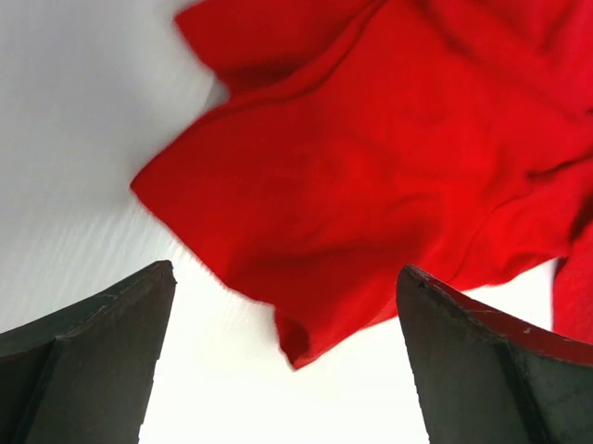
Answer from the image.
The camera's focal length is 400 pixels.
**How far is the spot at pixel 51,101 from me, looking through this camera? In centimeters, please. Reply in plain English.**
The estimated depth of the spot at pixel 51,101 from the camera is 14.0 cm.

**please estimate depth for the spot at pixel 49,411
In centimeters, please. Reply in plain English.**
The spot at pixel 49,411 has a depth from the camera of 7.0 cm.

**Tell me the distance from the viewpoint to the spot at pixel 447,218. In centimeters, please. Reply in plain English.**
The spot at pixel 447,218 lies at roughly 25.1 cm from the camera.

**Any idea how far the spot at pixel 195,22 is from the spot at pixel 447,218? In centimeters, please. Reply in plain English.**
The actual distance between the spot at pixel 195,22 and the spot at pixel 447,218 is close to 18.1 cm.

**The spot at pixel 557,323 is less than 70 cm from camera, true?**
Yep

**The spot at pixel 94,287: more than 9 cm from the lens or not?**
Yep

